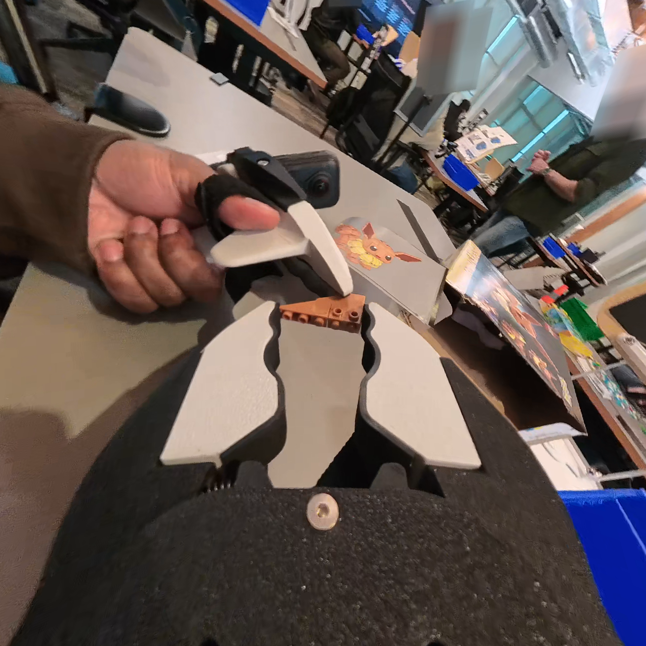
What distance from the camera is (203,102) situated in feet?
1.334

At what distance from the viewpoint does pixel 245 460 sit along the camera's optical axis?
0.066 meters

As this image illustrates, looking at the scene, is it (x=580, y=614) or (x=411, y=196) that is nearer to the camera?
(x=580, y=614)

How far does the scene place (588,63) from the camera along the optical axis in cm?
461.7

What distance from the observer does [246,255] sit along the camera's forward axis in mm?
133

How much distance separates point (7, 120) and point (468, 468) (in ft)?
0.849

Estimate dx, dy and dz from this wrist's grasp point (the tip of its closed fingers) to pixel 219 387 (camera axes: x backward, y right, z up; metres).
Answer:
(0.065, -0.030, -0.028)

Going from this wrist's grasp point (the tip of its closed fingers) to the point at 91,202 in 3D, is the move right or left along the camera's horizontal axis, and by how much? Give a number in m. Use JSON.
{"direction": "left", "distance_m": 0.132}

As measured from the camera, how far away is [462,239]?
4.079 m

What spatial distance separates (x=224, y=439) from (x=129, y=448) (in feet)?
0.071

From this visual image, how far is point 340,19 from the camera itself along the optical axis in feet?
10.114

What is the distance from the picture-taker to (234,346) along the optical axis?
9.6cm

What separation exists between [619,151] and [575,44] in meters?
5.106

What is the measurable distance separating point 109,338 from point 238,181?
131 mm

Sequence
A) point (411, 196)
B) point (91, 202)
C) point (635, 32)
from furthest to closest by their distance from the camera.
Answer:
point (635, 32), point (411, 196), point (91, 202)

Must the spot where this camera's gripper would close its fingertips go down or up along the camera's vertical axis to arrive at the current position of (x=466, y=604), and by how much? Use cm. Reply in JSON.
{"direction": "down", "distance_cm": 5.0}

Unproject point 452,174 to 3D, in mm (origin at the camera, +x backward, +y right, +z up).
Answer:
(-2213, 1054, 1216)

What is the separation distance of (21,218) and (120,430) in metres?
0.171

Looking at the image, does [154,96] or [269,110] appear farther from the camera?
[269,110]

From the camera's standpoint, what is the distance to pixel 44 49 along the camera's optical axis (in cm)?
142.2

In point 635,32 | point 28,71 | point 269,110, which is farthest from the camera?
point 635,32

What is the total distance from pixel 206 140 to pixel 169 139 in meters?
0.054

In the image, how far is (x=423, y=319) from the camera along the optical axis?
26.9cm

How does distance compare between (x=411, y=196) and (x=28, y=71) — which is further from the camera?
(x=411, y=196)

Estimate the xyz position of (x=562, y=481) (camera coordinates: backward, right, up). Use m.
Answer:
(-0.394, 0.349, -0.231)

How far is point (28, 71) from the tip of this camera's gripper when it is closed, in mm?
409

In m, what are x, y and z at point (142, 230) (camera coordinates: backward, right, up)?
(-0.156, -0.104, 0.053)
